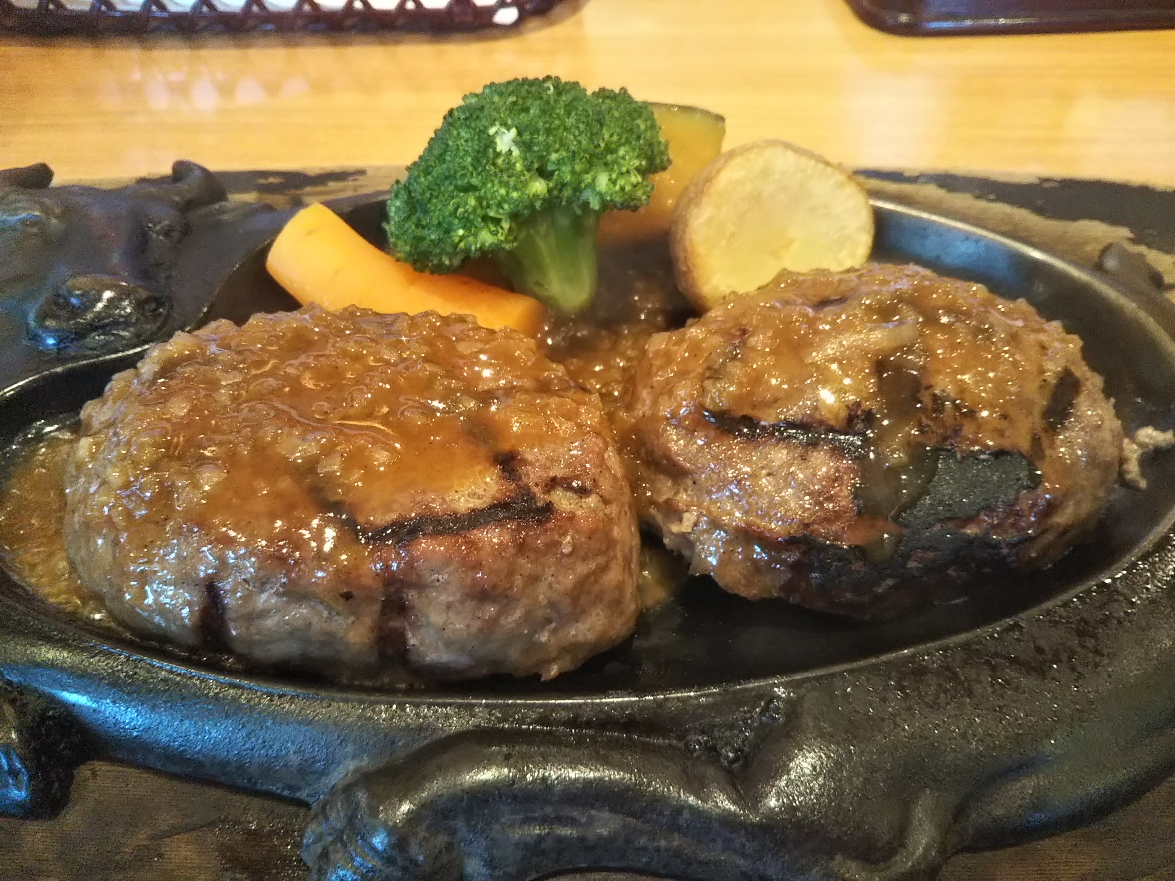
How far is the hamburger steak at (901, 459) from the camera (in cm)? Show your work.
Edge pixels: (621, 437), (1123, 437)
Physical span ~ 9.1 cm
Apparent span = 1123 - 621 = 502 px
Focal length ~ 1020 px
Depth = focal length * physical span / apparent span = 1020 * 9.1 / 502 = 18.5 cm
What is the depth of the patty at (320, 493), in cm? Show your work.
Edge pixels: (65, 501), (634, 504)
Physical span ~ 9.5 cm
Apparent span = sqrt((634 - 65)**2 + (504 - 501)**2) = 569 px
Depth = focal length * physical span / apparent span = 1020 * 9.5 / 569 = 17.0 cm
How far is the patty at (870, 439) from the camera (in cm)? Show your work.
Edge pixels: (622, 439), (1125, 439)
Physical span ~ 9.1 cm
Apparent span = 1125 - 622 = 503 px
Depth = focal length * physical span / apparent span = 1020 * 9.1 / 503 = 18.5 cm
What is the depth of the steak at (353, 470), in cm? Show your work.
Edge pixels: (65, 499), (633, 503)
Physical span ~ 9.5 cm
Apparent span = sqrt((633 - 65)**2 + (503 - 499)**2) = 568 px
Depth = focal length * physical span / apparent span = 1020 * 9.5 / 568 = 17.1 cm
